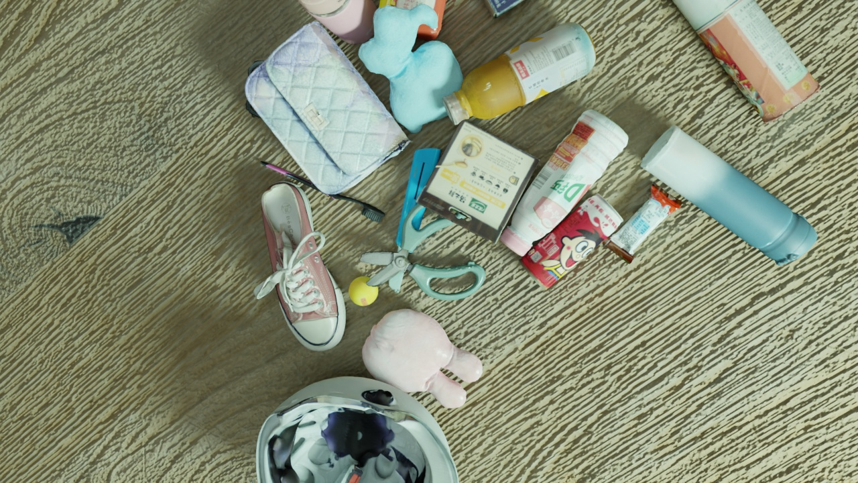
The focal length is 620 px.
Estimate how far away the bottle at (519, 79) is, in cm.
75.4
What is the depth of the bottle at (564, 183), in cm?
77.6
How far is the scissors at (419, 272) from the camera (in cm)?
81.9
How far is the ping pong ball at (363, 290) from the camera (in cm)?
84.0
